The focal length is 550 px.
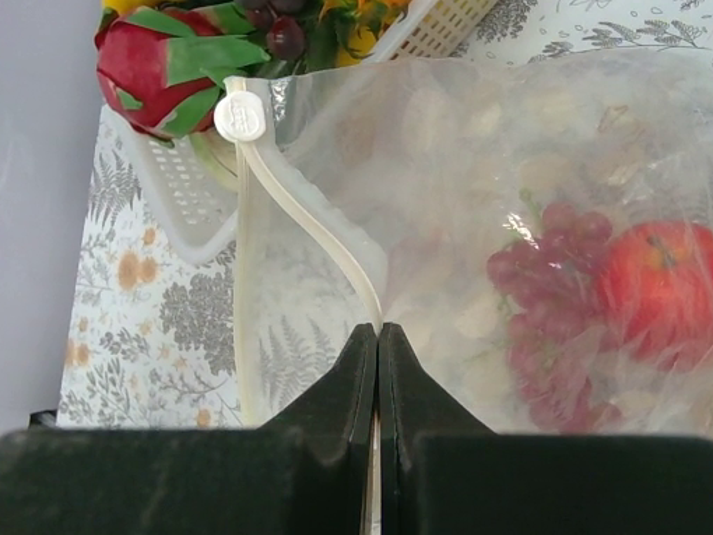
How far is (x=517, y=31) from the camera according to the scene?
0.386 meters

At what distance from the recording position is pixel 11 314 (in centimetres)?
73.0

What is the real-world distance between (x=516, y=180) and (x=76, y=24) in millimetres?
675

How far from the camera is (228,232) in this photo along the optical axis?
40.0 cm

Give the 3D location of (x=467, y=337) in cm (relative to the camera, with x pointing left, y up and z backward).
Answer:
(-6.3, -4.0, -30.8)

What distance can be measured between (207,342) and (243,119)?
0.428 m

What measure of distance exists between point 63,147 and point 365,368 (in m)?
0.764

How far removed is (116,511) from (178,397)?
59.9 centimetres

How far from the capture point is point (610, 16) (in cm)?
34.8

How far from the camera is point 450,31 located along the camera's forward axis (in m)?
0.378

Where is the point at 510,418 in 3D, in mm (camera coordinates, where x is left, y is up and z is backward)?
(-88, -86, -309)

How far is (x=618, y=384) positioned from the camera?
0.290m

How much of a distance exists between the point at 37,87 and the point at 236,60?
50.4 centimetres

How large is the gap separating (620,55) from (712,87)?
0.059 meters

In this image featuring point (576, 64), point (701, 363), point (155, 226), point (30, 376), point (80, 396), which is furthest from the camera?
point (30, 376)

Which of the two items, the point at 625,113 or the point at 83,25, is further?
the point at 83,25

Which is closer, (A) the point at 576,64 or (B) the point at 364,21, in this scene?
(B) the point at 364,21

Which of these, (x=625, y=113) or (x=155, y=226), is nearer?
(x=625, y=113)

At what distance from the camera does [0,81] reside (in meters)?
0.676

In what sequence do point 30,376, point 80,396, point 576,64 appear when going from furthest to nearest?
point 30,376, point 80,396, point 576,64

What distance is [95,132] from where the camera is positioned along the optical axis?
0.773 meters

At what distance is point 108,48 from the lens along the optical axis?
0.385m

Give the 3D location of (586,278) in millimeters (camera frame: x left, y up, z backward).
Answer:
(-126, -6, -294)
